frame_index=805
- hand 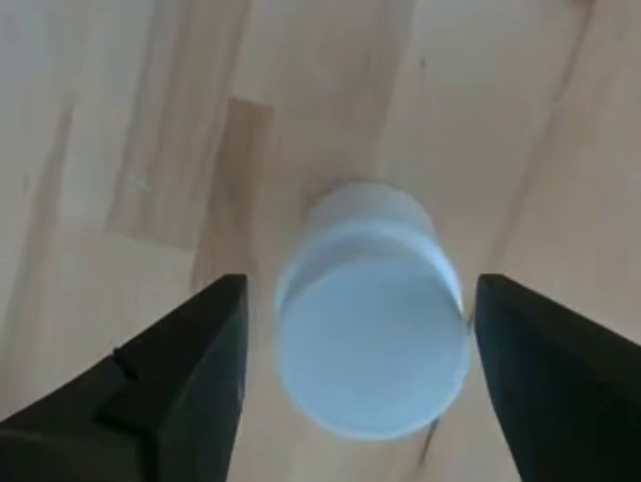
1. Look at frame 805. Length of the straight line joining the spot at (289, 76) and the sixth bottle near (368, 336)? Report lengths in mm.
88 mm.
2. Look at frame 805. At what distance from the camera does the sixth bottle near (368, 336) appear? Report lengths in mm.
115 mm.
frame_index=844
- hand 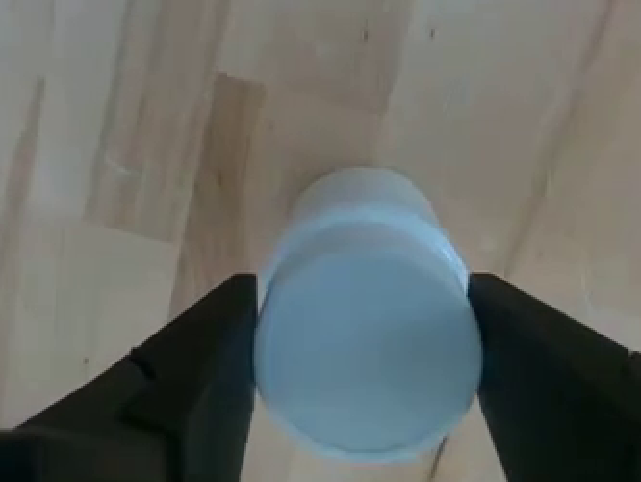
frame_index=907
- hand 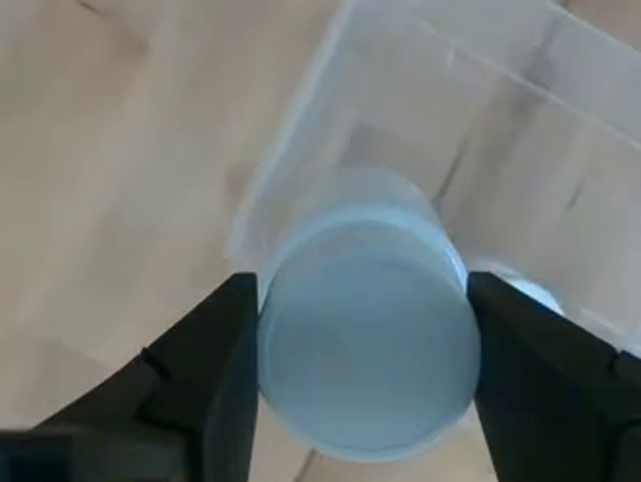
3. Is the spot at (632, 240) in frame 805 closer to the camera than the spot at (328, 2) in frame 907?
Yes.
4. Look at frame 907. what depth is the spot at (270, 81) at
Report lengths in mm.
254 mm.
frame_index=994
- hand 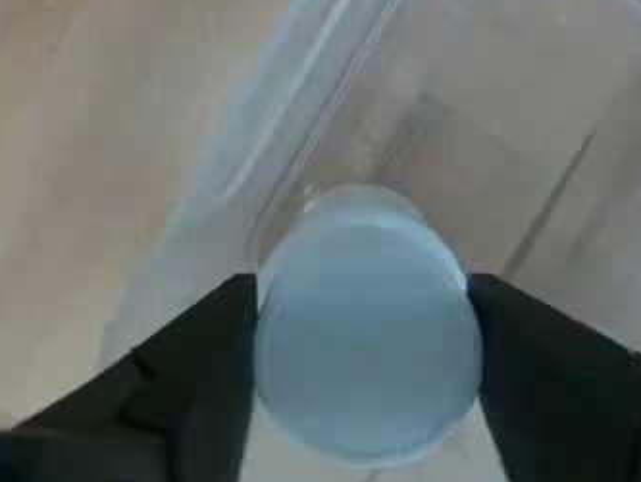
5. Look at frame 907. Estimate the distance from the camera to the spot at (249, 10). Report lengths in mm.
250 mm.
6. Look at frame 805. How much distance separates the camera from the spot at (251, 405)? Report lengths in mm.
202 mm.
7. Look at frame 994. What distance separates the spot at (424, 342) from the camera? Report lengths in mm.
96 mm.
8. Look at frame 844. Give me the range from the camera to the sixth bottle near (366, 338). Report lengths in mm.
98 mm.
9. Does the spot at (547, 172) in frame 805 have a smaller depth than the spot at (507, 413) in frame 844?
No.
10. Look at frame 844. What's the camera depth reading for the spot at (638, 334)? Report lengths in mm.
166 mm.
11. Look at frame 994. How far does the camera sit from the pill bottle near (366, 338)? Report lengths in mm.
96 mm.
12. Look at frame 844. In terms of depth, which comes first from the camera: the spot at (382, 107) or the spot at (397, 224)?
The spot at (397, 224).
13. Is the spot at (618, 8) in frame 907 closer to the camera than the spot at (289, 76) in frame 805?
No.
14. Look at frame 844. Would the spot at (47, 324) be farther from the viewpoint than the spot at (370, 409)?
Yes.
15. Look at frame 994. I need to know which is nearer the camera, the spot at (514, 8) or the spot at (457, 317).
The spot at (457, 317).
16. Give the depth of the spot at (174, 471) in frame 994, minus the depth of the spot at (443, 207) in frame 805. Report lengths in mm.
-120 mm.
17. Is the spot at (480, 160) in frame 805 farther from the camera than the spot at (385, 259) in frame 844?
Yes.
